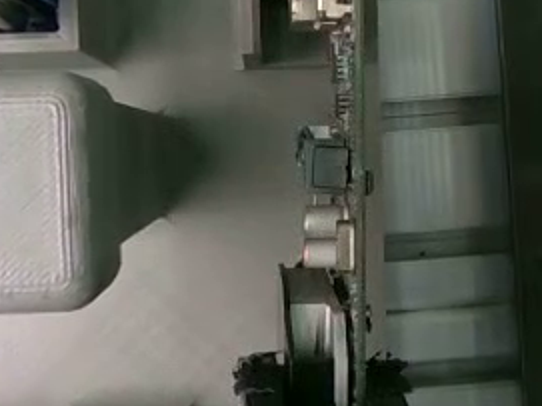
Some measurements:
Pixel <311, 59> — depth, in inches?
approximately 8.6 inches
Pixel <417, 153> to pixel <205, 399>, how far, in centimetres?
approximately 9.7 centimetres
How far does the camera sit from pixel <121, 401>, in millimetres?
approximately 237 millimetres
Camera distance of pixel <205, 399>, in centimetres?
approximately 23.7 centimetres
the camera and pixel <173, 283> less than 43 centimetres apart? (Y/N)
Y
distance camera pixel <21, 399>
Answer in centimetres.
approximately 23.7 centimetres
